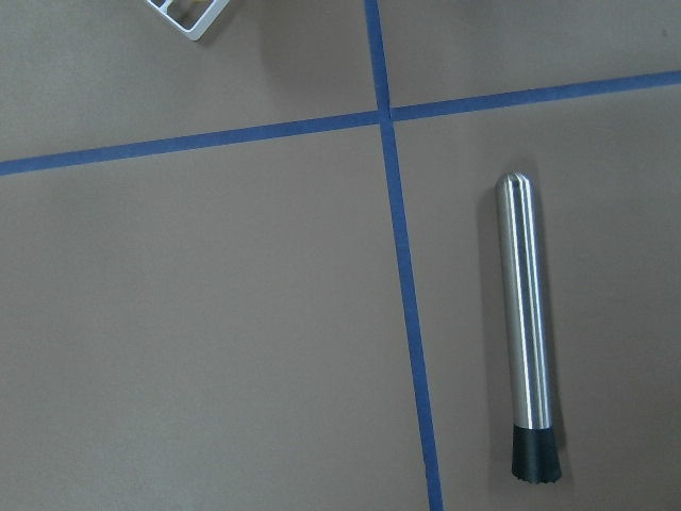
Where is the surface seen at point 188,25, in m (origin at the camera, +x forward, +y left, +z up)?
(0.347, 0.107, 0.164)

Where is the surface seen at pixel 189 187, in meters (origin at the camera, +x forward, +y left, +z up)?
(0.356, 0.109, 0.051)

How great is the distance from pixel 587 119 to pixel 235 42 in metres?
0.257

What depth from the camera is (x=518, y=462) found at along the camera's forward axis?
339 millimetres

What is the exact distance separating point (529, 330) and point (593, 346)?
56 mm

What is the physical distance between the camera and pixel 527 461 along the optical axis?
0.336m

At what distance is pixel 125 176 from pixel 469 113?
0.824ft

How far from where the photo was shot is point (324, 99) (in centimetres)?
35.3

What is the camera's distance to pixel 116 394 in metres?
0.360

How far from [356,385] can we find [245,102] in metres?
0.219

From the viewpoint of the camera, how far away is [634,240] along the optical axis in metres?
0.351

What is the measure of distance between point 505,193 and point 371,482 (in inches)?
8.91

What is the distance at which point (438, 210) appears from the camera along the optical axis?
0.353 meters

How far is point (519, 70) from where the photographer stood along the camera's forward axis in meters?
0.351

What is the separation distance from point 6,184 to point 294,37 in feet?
0.768

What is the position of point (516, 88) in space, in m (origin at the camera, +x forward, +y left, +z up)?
(0.351, -0.124, 0.120)

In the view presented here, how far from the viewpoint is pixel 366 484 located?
0.358 metres

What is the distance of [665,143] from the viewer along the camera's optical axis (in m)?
0.349
